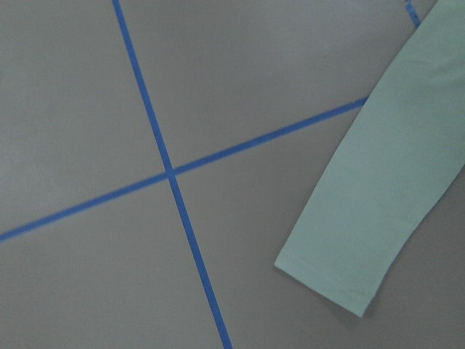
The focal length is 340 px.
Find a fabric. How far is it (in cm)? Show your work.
Pixel: (399, 156)
Opposite edges: (353, 123), (450, 183)
Size in pixels = √((450 − 353)² + (183 − 123)²) = 114 px
Physical size ≈ 14.5 cm
Depth = focal length × physical size / size in pixels = 340 × 14.5 / 114 = 43.2 cm
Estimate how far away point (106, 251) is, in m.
0.438
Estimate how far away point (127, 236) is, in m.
0.441
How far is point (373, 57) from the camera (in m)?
0.476
